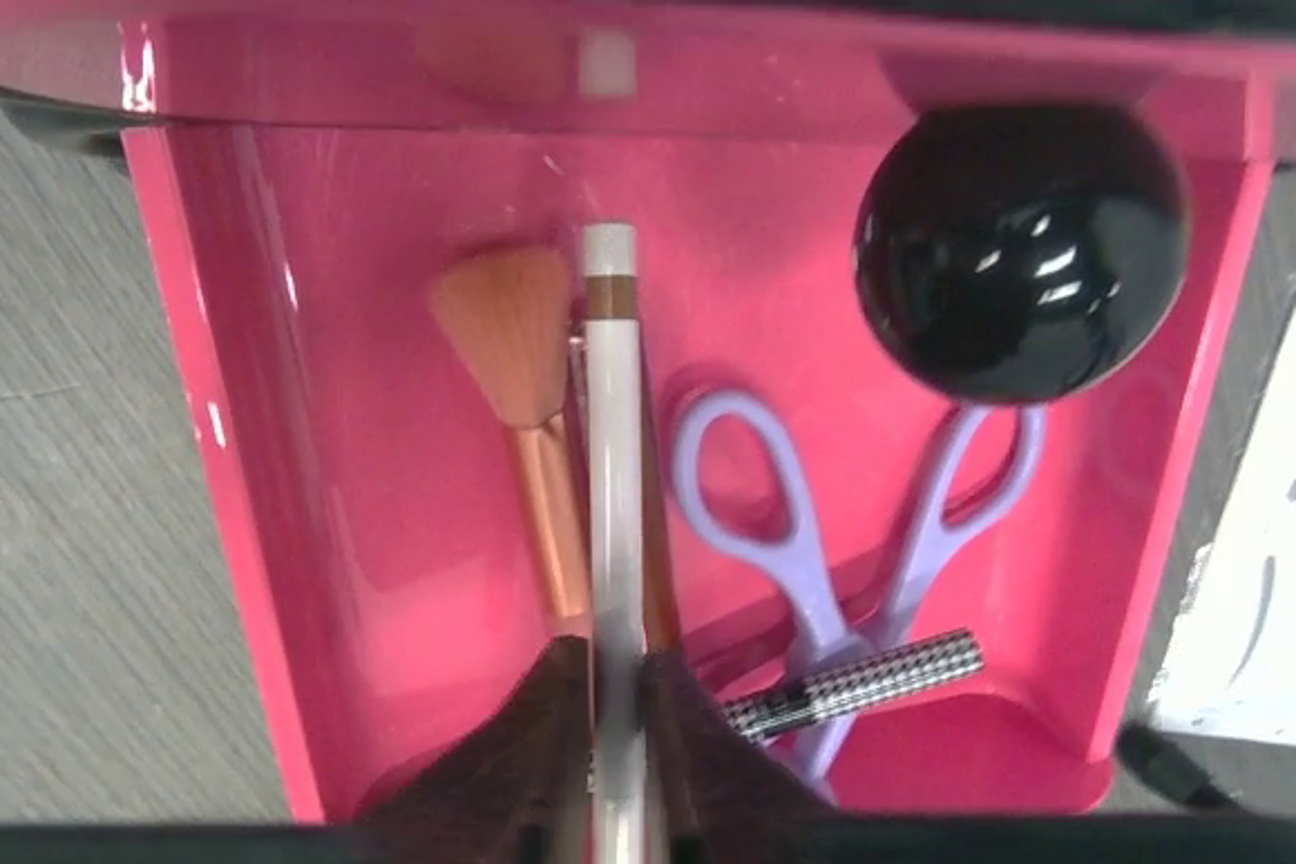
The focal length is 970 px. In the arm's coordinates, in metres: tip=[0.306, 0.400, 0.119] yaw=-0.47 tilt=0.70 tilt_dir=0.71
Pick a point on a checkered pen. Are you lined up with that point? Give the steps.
Checkered pen: pixel (937, 659)
Where the gripper would land if lowered straight down: (559, 604)
Gap right in the picture ~ 0.073 m
Gap up in the picture ~ -0.013 m
Picture right, in the arm's axes = (cos(yaw), sin(yaw)) = (cos(-0.47), sin(-0.47)) = (0.892, -0.453)
Picture up, in the arm's axes = (-sin(yaw), cos(yaw)) = (0.453, 0.892)
Move = gap right * picture right + gap up * picture up = 0.073 * (0.892, -0.453) + (-0.013) * (0.453, 0.892) = (0.059, -0.045) m
Target = tip + move = (0.306, 0.400) + (0.059, -0.045) = (0.365, 0.355) m
Length of the move = sqrt(0.059**2 + (-0.045)**2) = 0.074 m
Lined up (within 0.02 m)? 0.074 >= 0.02, so no
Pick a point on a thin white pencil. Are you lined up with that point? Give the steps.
Thin white pencil: pixel (613, 347)
Where the gripper would land if lowered straight down: (559, 604)
Gap right in the picture ~ -0.004 m
Gap up in the picture ~ 0.048 m
Picture right, in the arm's axes = (cos(yaw), sin(yaw)) = (cos(-0.47), sin(-0.47)) = (0.892, -0.453)
Picture up, in the arm's axes = (-sin(yaw), cos(yaw)) = (0.453, 0.892)
Move = gap right * picture right + gap up * picture up = -0.004 * (0.892, -0.453) + 0.048 * (0.453, 0.892) = (0.018, 0.045) m
Target = tip + move = (0.306, 0.400) + (0.018, 0.045) = (0.324, 0.445) m
Length of the move = sqrt(0.018**2 + 0.045**2) = 0.048 m
Lined up (within 0.02 m)? 0.048 >= 0.02, so no
